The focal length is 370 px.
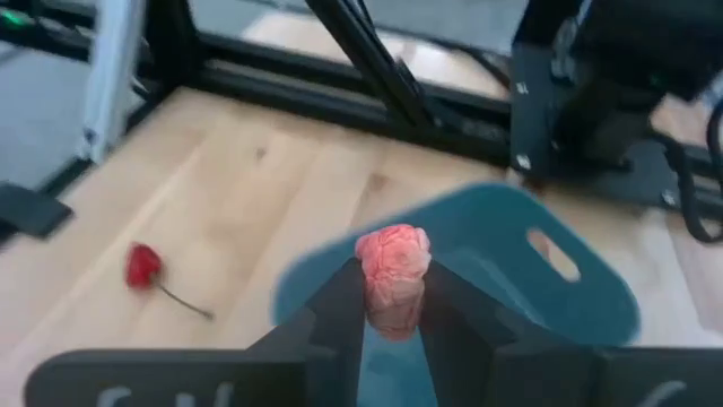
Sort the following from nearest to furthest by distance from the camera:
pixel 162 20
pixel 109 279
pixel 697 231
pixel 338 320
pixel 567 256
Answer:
pixel 338 320
pixel 567 256
pixel 109 279
pixel 697 231
pixel 162 20

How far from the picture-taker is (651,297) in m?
0.239

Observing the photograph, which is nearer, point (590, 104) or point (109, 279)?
point (109, 279)

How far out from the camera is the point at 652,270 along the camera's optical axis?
0.829 feet

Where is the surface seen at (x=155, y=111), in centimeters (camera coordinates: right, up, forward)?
(-18.0, 8.3, 32.2)

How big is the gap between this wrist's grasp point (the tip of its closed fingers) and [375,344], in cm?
10.9

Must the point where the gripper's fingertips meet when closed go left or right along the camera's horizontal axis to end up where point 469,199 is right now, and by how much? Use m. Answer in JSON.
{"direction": "right", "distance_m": 0.052}

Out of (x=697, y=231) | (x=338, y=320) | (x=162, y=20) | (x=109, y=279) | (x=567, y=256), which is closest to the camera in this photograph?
(x=338, y=320)

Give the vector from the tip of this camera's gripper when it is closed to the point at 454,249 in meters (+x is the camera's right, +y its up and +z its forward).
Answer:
(0.052, -0.010, 0.130)

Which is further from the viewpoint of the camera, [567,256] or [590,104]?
[590,104]

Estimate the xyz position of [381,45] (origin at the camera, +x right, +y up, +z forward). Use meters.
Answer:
(0.017, 0.119, 0.274)

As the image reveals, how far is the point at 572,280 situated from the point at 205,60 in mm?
352

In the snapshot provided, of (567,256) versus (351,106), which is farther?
(351,106)

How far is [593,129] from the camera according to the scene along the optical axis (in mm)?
269

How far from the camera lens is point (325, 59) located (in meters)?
0.361

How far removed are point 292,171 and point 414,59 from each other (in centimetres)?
22.1

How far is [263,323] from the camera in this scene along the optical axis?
20.7 centimetres

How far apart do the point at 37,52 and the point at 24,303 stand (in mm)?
294

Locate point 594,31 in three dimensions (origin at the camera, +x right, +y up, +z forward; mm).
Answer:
(147, 108, 226)

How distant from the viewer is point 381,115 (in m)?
0.314

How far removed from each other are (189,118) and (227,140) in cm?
4.7

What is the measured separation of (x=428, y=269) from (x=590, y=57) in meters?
0.236

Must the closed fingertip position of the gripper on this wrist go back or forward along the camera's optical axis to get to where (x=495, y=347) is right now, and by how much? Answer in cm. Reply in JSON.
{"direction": "back", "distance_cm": 5.0}

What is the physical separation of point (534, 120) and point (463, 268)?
6.27 inches

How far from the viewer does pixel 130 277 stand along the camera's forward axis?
213mm

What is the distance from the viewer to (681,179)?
10.95 inches

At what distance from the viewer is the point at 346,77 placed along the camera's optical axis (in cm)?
34.2
